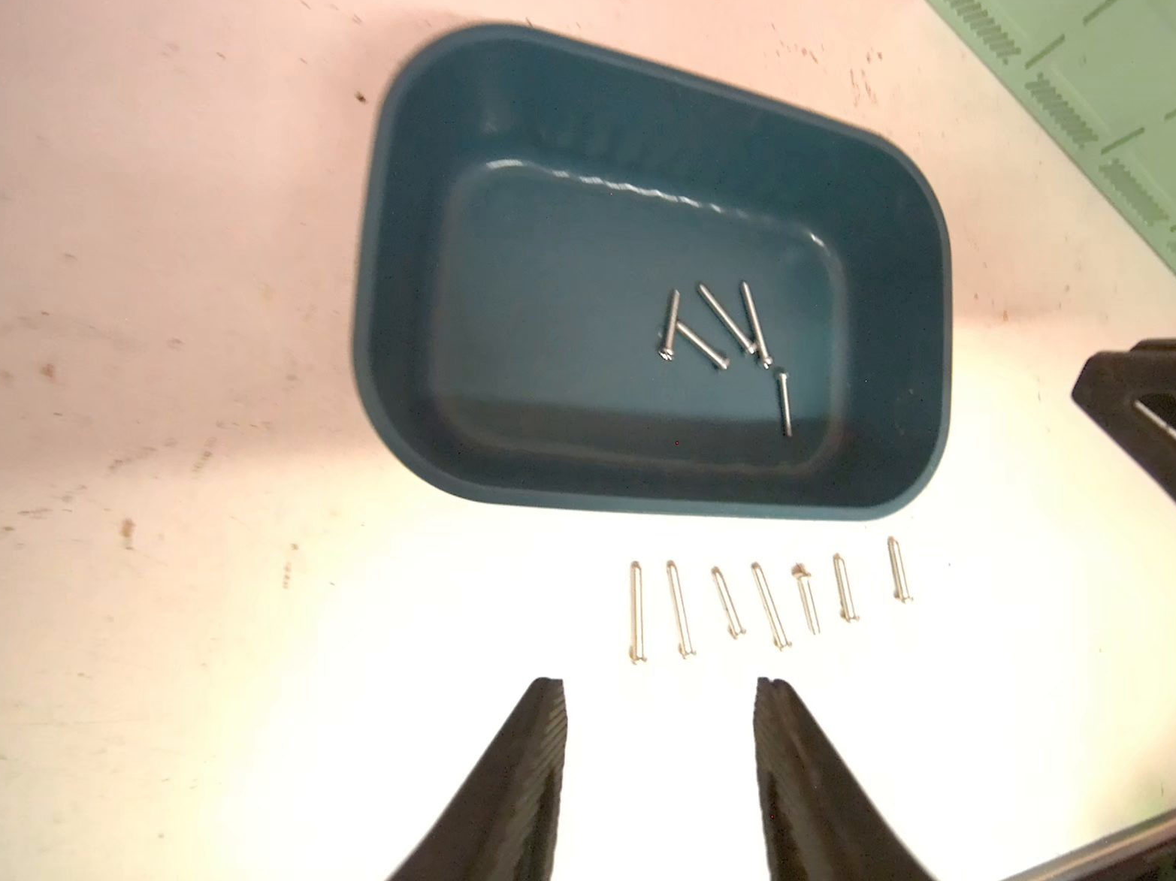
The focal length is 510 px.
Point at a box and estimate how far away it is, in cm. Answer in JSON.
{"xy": [416, 294], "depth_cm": 21.2}
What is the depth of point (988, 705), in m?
0.304
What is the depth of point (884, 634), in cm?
28.7
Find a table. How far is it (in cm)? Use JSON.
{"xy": [169, 372], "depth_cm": 20.0}
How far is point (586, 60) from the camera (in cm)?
19.3
